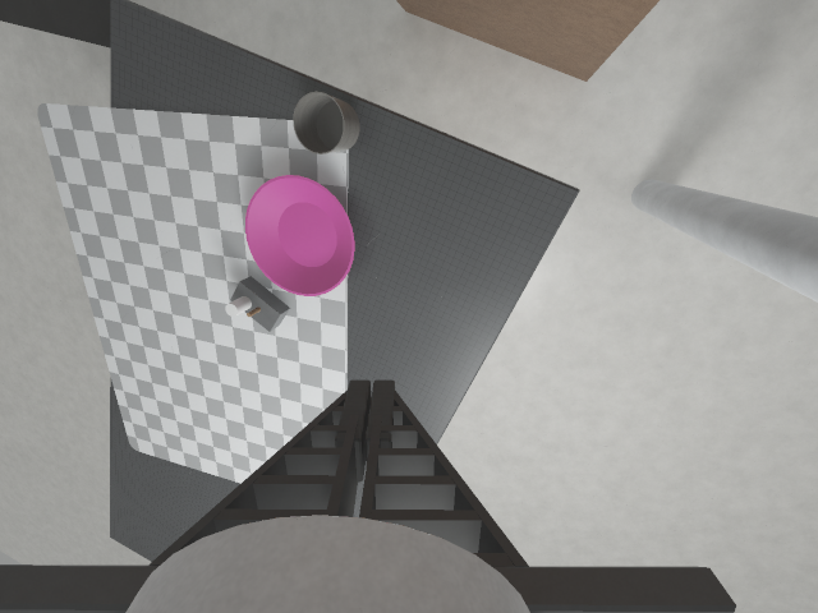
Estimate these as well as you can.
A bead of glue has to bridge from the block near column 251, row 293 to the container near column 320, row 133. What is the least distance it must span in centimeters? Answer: 20.0 cm
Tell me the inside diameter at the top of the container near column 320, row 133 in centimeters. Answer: 5.2 cm
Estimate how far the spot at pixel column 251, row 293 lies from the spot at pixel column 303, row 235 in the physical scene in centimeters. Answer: 10.6 cm
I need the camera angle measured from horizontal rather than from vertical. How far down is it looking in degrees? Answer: 63°
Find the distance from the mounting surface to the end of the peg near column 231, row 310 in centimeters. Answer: 2.7 cm
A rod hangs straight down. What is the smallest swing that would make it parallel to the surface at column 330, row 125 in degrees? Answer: 90°
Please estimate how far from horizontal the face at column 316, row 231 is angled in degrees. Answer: 0°
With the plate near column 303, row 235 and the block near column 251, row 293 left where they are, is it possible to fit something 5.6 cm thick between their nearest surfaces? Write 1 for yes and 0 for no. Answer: 0
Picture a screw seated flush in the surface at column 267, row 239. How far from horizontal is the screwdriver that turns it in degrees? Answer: 54°
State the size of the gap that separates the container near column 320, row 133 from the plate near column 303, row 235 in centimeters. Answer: 3.1 cm
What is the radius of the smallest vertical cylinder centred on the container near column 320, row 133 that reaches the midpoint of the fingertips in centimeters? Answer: 18.3 cm
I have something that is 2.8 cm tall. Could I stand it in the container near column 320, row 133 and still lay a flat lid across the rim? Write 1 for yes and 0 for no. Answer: 1
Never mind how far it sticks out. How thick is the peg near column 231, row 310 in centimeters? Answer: 1.8 cm
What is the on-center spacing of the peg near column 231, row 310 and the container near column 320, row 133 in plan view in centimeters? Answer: 24.7 cm
